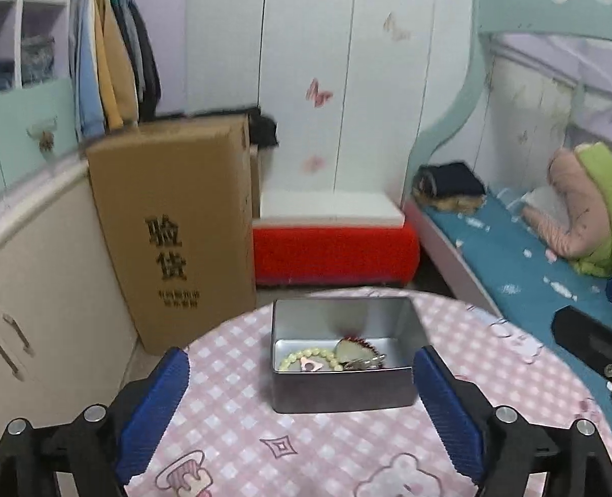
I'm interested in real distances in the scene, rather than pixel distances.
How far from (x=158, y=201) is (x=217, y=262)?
0.261 m

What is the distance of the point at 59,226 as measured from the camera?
628 millimetres

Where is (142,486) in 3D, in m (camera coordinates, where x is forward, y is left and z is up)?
(0.184, 0.142, -0.203)

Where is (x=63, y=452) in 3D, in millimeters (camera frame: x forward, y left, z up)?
(49, 62, -51)

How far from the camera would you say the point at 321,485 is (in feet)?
0.681

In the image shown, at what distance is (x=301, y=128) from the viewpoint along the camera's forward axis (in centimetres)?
144.9

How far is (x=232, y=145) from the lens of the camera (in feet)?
2.514

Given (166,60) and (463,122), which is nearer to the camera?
(166,60)

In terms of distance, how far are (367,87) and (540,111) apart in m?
1.135

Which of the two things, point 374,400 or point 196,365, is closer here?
point 374,400

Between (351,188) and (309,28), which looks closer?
(309,28)

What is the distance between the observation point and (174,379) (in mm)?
98

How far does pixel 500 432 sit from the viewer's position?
6.2 cm

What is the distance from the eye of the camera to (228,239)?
0.897 m

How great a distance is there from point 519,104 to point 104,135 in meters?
2.028

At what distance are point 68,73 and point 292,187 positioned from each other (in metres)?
1.188

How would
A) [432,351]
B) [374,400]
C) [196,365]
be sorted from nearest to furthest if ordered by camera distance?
[432,351] < [374,400] < [196,365]

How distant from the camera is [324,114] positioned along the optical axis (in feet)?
4.656

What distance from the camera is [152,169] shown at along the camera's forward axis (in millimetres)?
748

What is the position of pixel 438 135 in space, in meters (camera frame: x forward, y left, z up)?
(1.470, -0.692, 0.603)

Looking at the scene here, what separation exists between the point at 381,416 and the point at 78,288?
847 mm

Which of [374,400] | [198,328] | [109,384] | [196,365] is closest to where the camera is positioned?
[374,400]

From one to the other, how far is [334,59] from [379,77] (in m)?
0.229
